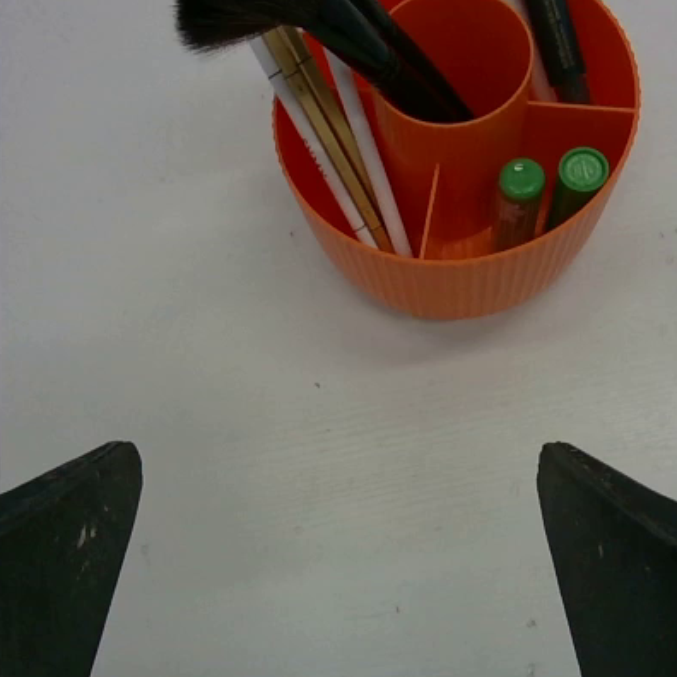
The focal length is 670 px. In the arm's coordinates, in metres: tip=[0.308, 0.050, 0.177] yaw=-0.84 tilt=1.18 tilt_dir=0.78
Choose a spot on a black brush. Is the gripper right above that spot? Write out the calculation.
Black brush: pixel (226, 2)
Where the gripper would land: (404, 524)
Gap right in the image ≈ -0.033 m
Gap up in the image ≈ 0.133 m
Image right, in the arm's axes = (cos(yaw), sin(yaw)) = (cos(-0.84), sin(-0.84)) = (0.667, -0.745)
Image up, in the arm's axes = (-sin(yaw), cos(yaw)) = (0.745, 0.667)
Move = gap right × image right + gap up × image up = -0.033 × (0.667, -0.745) + 0.133 × (0.745, 0.667) = (0.077, 0.113) m
Goal = tip + move = (0.308, 0.050) + (0.077, 0.113) = (0.385, 0.163) m
Length of the move = √(0.077² + 0.113²) = 0.137 m
Lined up (within 0.02 m)? 0.137 ≥ 0.02, so no
